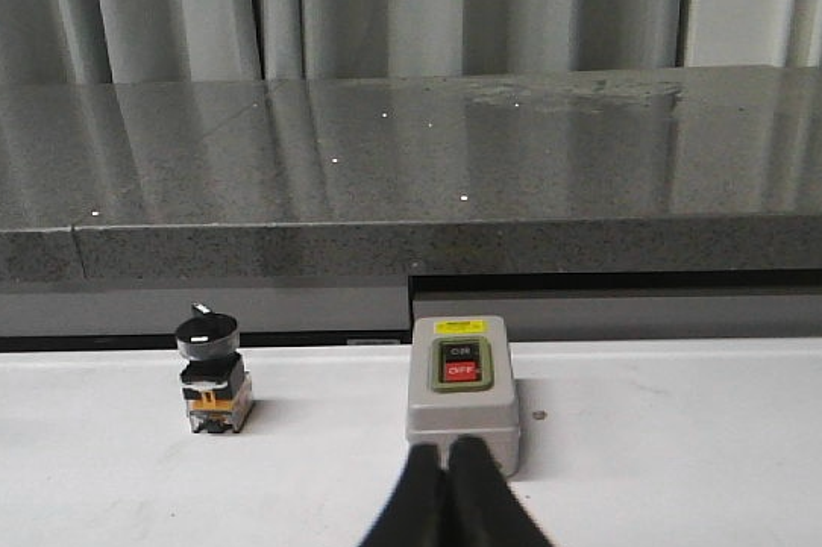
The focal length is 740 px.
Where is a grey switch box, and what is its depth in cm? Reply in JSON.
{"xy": [464, 397], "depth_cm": 38.5}
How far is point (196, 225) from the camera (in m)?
0.501
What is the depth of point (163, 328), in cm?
54.3
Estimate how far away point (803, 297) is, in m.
0.516
